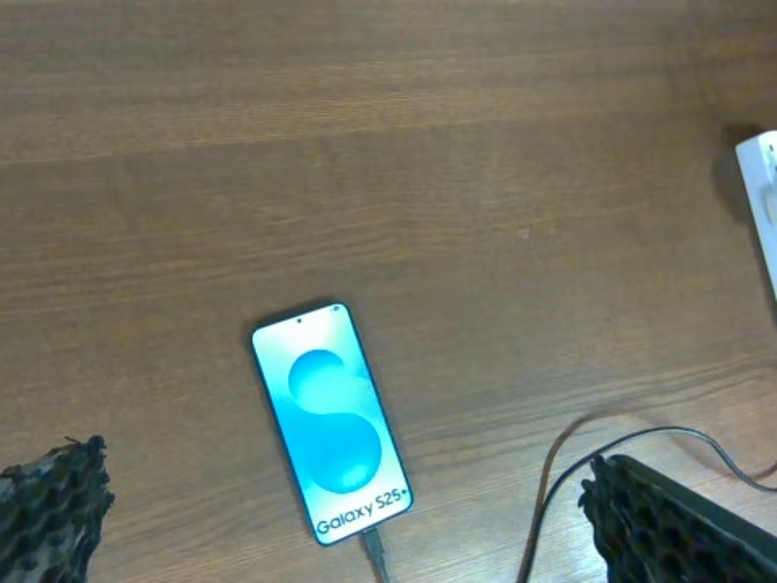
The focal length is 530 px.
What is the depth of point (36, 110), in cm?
36.2
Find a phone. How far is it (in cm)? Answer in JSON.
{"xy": [321, 391], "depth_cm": 37.2}
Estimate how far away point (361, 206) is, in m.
0.41
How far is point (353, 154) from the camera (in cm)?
41.9
